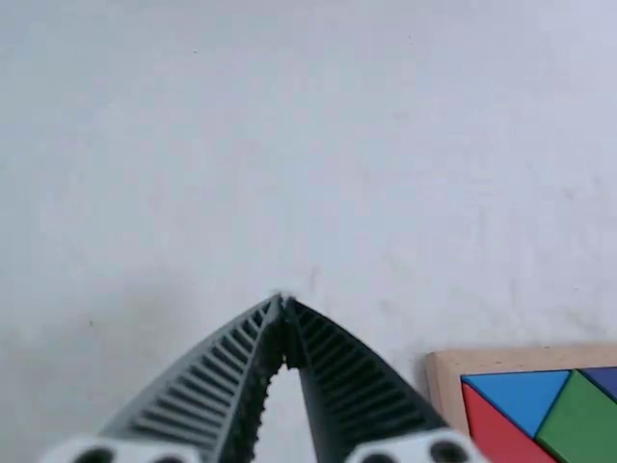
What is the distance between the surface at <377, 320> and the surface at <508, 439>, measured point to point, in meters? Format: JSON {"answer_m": 0.06}
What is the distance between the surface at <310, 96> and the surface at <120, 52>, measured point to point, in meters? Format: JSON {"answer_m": 0.10}
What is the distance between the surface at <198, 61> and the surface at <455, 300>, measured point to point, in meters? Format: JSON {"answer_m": 0.18}
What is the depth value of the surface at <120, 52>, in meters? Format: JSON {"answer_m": 0.23}
